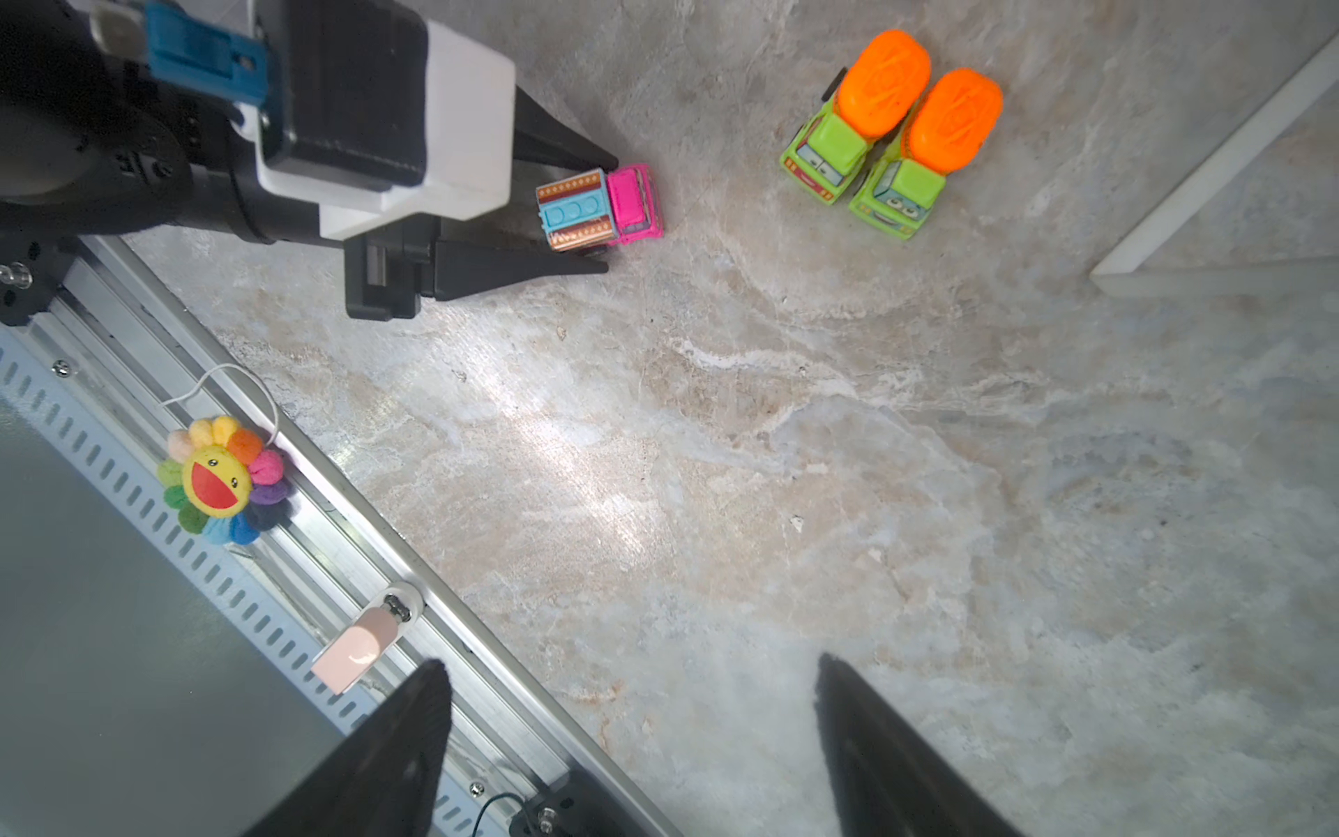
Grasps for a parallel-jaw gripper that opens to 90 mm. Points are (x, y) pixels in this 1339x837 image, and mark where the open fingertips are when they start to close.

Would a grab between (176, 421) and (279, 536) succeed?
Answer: Yes

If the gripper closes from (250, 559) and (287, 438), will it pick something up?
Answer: No

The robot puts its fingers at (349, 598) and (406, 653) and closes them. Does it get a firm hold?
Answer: Yes

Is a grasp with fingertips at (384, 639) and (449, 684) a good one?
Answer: No

